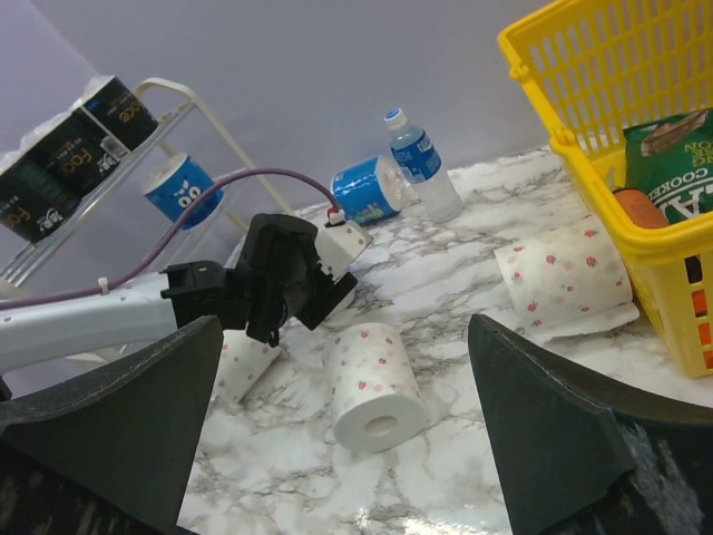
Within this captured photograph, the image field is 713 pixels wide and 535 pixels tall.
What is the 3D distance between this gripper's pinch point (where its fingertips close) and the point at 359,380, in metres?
0.357

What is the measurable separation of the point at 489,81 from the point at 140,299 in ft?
2.039

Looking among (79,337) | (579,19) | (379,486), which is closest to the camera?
(79,337)

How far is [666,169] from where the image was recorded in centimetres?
50.2

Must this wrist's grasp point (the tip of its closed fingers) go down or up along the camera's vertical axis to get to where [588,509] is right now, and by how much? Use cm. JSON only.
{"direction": "down", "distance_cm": 2.1}

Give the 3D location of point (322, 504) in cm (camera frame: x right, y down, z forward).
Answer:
(-4.5, 28.6, 52.9)

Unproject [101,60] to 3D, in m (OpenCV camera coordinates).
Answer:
(-0.555, -0.451, 0.932)

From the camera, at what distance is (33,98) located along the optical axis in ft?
2.712

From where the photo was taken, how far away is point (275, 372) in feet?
2.406

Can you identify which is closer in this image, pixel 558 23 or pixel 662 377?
pixel 662 377

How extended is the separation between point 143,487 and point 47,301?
0.413 m

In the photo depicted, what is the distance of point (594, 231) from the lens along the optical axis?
455 millimetres

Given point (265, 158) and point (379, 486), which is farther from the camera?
point (265, 158)

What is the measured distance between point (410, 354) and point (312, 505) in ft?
0.748

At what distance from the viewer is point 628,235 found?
269mm

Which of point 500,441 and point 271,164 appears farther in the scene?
point 271,164

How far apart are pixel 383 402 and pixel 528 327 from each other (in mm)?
184

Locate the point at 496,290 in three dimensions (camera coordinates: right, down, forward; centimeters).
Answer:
(19.1, 2.8, 61.0)

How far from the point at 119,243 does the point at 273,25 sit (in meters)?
0.549

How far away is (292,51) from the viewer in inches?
30.94

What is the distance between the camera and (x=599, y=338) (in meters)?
0.487

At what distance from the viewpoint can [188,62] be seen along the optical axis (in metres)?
0.870

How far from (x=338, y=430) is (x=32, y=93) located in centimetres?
86.1

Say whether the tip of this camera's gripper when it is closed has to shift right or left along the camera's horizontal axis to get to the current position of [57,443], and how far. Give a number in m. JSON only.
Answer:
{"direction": "left", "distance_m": 0.043}

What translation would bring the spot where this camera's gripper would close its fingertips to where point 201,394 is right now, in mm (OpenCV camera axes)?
(-42, 18, -18)

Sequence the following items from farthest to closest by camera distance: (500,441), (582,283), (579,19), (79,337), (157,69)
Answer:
1. (157,69)
2. (579,19)
3. (582,283)
4. (79,337)
5. (500,441)

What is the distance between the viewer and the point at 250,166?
0.876m
